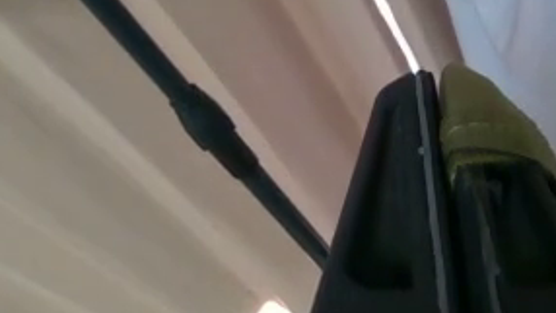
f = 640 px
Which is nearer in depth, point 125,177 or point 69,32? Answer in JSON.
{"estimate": "point 69,32"}

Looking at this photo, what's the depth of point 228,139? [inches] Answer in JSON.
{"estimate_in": 20.9}

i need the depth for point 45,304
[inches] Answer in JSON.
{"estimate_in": 49.6}

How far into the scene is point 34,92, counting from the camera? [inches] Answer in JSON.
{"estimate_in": 32.6}

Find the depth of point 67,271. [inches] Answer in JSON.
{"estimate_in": 45.9}

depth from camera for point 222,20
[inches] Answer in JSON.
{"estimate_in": 28.5}

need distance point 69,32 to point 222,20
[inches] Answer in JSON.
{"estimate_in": 6.8}

